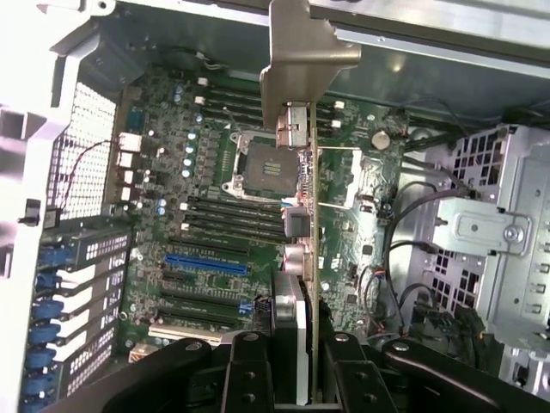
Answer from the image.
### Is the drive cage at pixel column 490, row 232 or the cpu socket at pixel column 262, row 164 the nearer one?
drive cage

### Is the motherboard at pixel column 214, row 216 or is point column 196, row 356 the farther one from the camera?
motherboard at pixel column 214, row 216

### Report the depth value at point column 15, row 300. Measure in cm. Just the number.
22.8

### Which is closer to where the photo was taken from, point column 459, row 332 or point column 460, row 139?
point column 459, row 332

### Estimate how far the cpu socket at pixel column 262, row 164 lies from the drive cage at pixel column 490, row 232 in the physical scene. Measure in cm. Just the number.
23.1

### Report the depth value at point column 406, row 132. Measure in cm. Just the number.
37.0

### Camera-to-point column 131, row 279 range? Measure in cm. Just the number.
38.1

